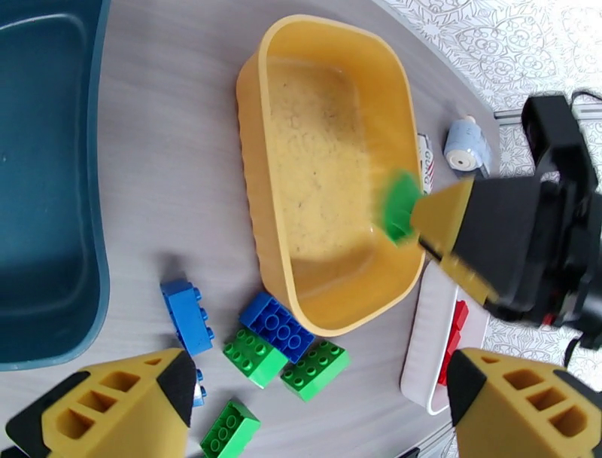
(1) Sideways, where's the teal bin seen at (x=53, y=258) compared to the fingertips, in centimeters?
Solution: 17.6cm to the left
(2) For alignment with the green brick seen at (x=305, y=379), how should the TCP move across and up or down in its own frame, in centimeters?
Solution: 0.5cm to the left, then 16.6cm down
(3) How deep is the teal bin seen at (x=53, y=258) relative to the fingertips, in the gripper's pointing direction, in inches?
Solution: 2.8in
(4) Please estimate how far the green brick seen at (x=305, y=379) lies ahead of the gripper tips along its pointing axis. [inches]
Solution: 4.5in
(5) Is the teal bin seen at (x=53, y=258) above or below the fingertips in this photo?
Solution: above
